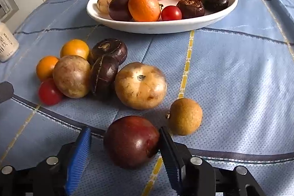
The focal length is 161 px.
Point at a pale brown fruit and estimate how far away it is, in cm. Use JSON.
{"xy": [140, 85], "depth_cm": 12.6}
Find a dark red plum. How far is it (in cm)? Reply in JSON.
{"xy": [132, 141], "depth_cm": 9.5}
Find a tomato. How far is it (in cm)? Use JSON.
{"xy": [49, 92], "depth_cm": 16.0}
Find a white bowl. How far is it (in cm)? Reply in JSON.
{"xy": [215, 17], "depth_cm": 14.5}
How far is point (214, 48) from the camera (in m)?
0.163
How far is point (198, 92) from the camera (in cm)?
13.8
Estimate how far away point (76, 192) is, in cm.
10.7
